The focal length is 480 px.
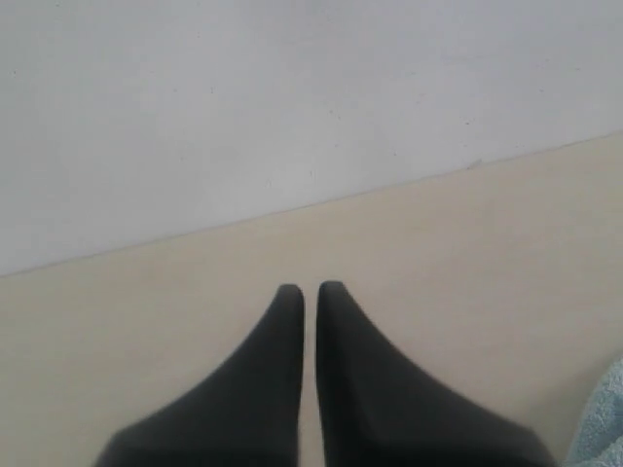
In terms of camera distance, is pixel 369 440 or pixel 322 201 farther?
pixel 322 201

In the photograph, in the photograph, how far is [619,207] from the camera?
1.725 feet

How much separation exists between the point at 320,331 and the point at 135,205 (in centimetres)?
53.9

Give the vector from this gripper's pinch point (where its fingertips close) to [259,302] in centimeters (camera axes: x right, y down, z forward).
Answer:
(-5.3, 6.1, 37.3)

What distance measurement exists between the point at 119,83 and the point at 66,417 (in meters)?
0.329

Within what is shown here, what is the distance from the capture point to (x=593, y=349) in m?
0.381

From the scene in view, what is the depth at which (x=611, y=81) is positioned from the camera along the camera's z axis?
0.620 meters

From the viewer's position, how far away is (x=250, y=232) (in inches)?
23.88

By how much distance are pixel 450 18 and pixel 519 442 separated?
22.17 inches

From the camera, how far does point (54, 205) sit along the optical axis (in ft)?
1.886

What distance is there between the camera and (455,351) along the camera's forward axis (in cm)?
40.1

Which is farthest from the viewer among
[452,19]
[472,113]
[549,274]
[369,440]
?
[472,113]

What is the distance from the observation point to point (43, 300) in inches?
21.88

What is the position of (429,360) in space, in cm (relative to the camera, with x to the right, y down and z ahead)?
(9.9, 12.3, 39.8)

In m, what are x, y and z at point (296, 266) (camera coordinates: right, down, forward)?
(-0.014, 0.060, 0.532)

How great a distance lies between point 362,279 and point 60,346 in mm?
312

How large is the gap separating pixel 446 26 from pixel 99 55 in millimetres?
377

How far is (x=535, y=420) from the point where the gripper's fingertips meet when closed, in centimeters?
29.6

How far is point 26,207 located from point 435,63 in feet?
1.674

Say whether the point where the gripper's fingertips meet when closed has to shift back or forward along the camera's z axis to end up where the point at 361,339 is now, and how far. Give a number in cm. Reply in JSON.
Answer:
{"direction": "back", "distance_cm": 3.2}

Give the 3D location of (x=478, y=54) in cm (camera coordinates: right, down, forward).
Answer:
(20.0, -18.6, 57.2)

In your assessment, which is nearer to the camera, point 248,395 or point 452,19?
point 248,395

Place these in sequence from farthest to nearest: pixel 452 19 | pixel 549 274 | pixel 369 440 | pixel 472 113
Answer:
pixel 472 113 > pixel 452 19 > pixel 549 274 > pixel 369 440

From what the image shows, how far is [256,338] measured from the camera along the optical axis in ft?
0.286

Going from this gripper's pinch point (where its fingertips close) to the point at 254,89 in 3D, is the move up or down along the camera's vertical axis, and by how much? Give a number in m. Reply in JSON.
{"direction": "up", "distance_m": 0.171}

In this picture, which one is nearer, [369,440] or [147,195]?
[369,440]

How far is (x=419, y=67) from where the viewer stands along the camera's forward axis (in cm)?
56.7
